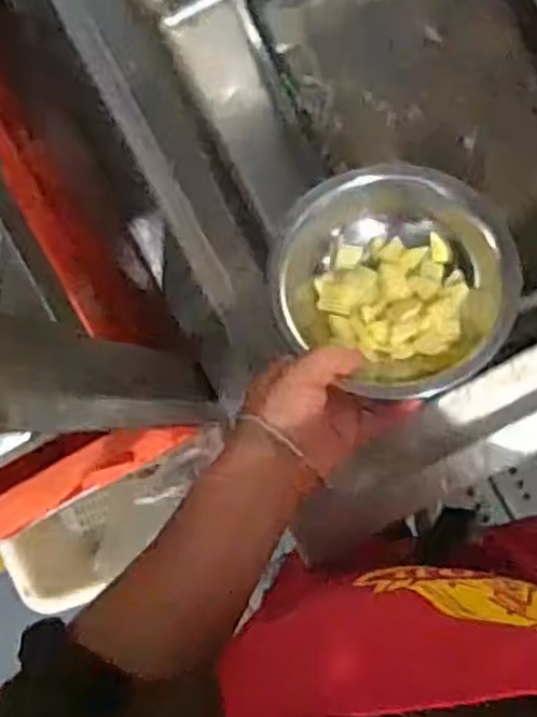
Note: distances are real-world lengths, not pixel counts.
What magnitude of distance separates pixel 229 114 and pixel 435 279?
0.421 meters

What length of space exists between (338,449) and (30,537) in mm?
734

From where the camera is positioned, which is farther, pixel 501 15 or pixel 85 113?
pixel 501 15

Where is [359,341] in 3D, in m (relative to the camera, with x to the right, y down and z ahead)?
(0.067, -0.011, 0.574)

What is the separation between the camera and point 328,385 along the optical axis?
0.523 meters

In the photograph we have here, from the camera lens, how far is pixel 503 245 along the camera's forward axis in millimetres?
559

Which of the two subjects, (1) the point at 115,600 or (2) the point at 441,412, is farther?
(2) the point at 441,412

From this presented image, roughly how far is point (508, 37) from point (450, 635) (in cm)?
74.0

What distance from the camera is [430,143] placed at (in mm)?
863

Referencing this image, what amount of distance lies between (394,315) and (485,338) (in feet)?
0.224

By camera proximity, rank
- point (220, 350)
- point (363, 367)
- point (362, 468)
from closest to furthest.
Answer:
point (363, 367), point (362, 468), point (220, 350)

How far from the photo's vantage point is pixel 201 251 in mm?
668

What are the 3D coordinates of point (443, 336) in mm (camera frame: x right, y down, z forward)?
(126, -15, 564)

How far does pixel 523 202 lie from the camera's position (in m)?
0.862

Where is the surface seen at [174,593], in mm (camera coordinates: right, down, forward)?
(-54, 137, 453)

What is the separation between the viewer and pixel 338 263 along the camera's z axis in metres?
0.598

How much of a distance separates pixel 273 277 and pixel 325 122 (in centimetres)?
36.6

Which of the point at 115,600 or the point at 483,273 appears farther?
the point at 483,273

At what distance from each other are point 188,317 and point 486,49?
0.473m

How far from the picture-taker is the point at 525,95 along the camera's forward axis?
0.877 metres

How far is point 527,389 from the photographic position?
632 millimetres

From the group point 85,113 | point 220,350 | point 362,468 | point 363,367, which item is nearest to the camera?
point 363,367

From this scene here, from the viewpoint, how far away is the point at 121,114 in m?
0.668
